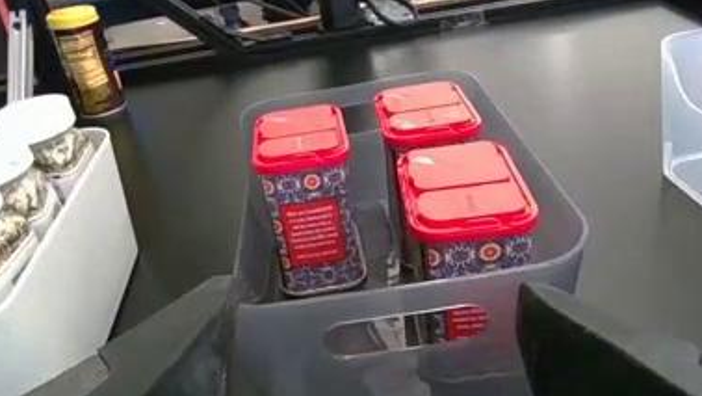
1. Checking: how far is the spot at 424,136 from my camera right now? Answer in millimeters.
302 mm
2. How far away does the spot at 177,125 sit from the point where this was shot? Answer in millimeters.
607 mm
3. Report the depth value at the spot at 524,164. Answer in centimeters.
27.2 cm
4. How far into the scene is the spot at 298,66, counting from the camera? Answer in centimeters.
71.8 cm
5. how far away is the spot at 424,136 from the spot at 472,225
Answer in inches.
3.4 in
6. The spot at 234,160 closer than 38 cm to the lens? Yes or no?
no
